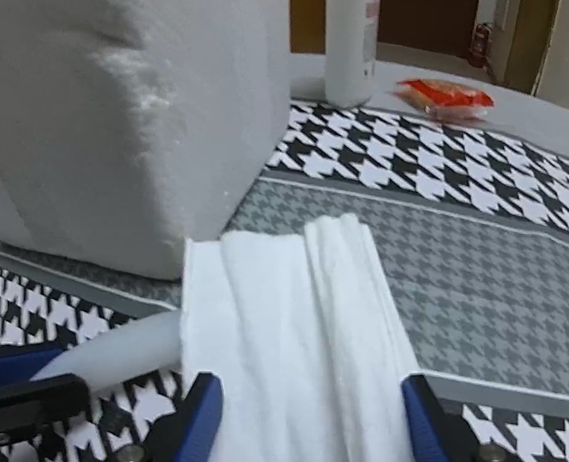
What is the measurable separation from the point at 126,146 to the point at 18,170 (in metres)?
0.070

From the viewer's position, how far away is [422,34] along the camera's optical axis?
315.4 centimetres

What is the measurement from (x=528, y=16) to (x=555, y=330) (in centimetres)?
272.0

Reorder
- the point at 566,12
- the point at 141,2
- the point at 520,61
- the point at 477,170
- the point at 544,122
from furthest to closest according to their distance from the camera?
1. the point at 520,61
2. the point at 566,12
3. the point at 544,122
4. the point at 477,170
5. the point at 141,2

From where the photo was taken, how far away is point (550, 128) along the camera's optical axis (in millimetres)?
304

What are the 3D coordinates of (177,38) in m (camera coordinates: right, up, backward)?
(-0.041, 0.073, -0.124)

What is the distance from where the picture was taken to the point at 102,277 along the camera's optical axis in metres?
0.180

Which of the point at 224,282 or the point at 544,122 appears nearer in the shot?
the point at 224,282

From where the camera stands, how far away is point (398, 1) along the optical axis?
3.017 meters

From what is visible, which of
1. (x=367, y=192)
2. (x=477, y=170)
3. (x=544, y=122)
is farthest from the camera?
(x=544, y=122)

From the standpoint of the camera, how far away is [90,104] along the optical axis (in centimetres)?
11.2

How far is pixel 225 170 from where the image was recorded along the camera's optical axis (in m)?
0.187

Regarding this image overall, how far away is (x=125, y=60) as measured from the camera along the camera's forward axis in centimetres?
10.6

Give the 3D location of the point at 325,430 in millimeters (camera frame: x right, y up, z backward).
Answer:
(13, -64, -109)

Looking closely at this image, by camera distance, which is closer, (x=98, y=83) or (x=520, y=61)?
(x=98, y=83)

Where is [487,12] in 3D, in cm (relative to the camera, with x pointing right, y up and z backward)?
(182.4, 215.1, -273.0)

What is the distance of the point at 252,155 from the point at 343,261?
95 millimetres

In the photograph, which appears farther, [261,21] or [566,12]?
[566,12]

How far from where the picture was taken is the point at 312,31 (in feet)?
6.255

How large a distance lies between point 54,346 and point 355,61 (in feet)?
0.926

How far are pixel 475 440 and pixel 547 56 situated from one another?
2.092 m

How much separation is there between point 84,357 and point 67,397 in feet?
0.057

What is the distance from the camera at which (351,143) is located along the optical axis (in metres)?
0.265
